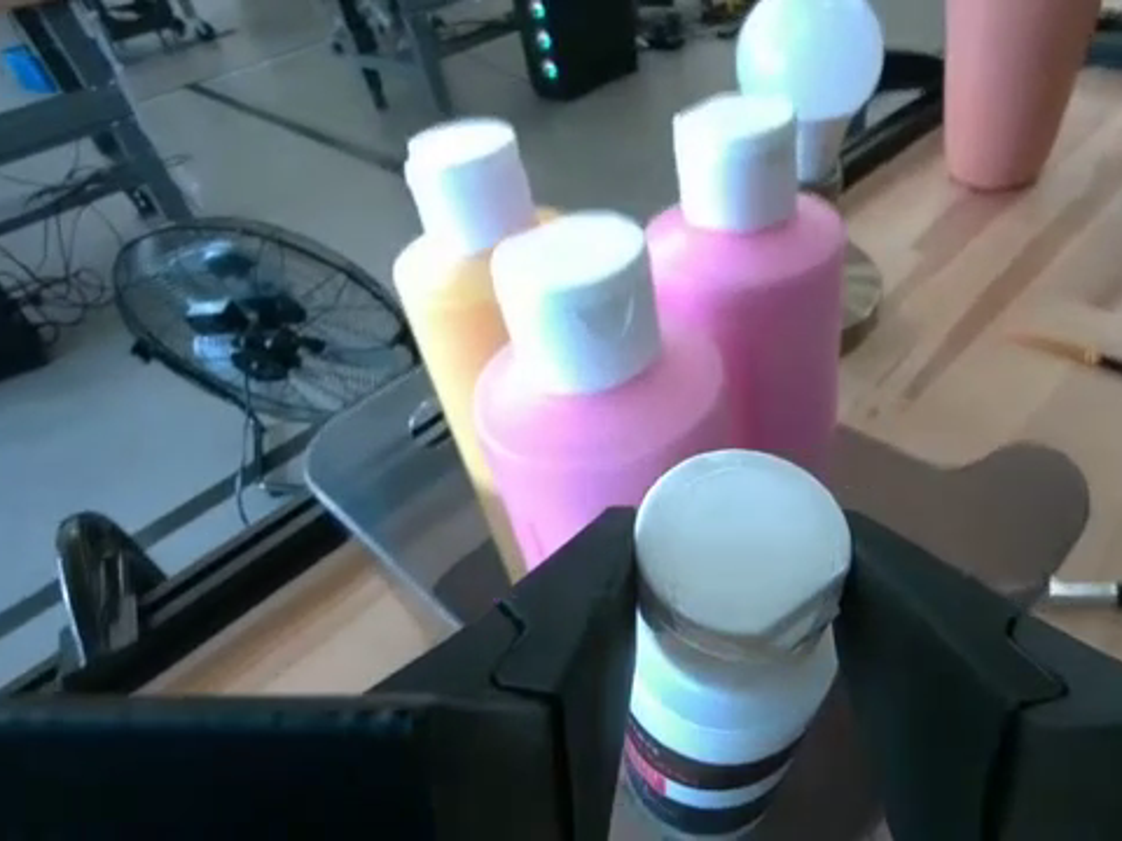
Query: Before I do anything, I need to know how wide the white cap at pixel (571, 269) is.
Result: 2.5 cm
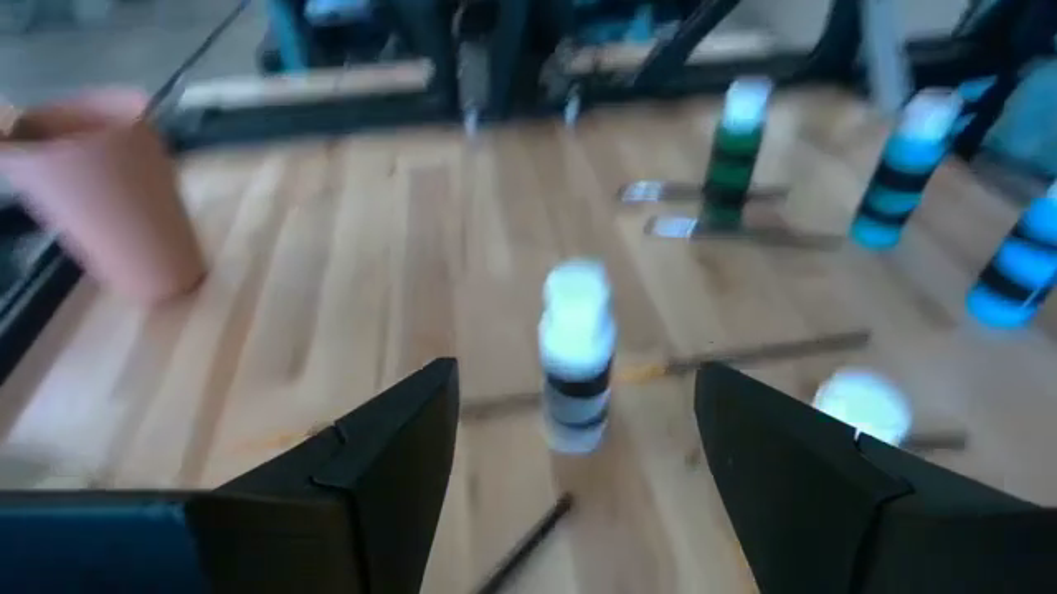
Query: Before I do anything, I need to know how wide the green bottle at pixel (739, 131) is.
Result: 3.1 cm
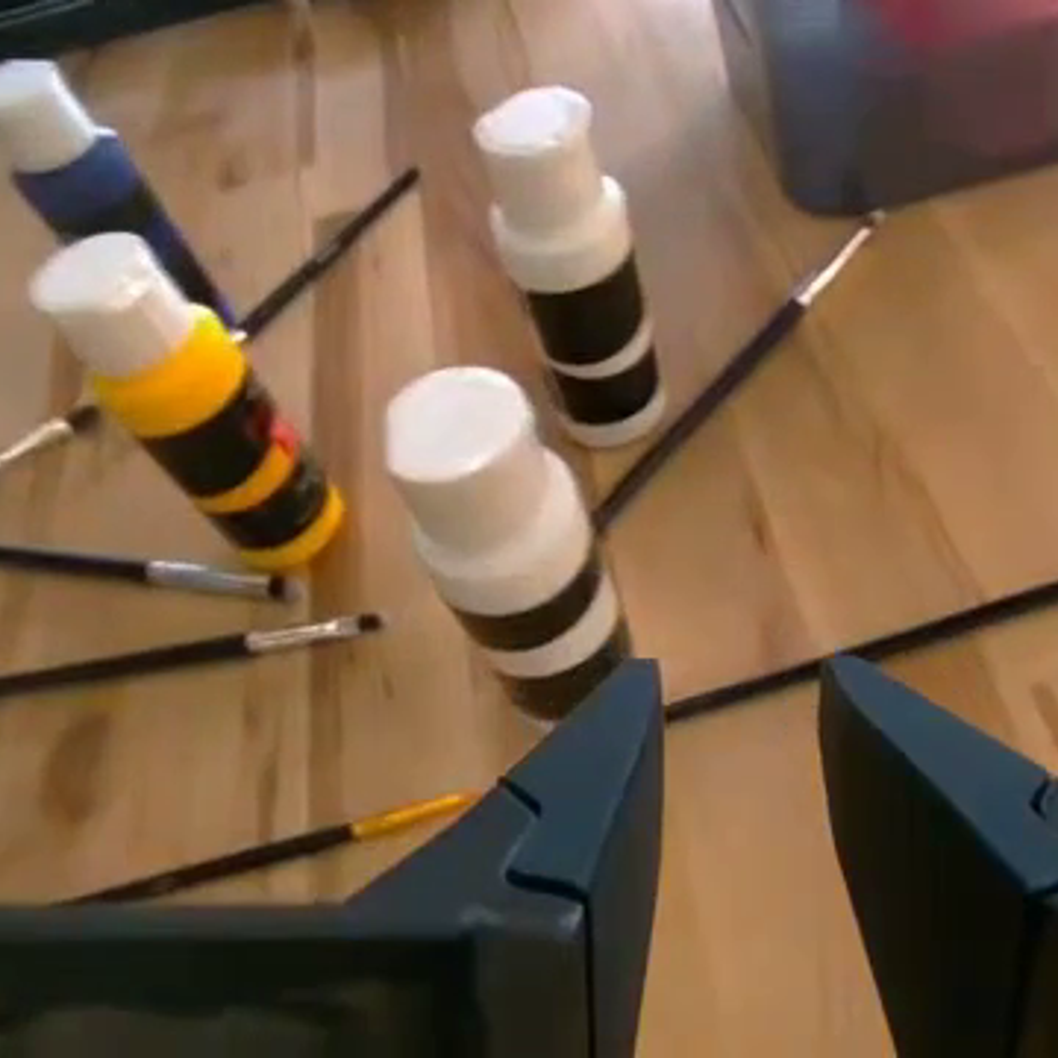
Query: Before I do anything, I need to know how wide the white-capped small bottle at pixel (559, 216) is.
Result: 2.9 cm
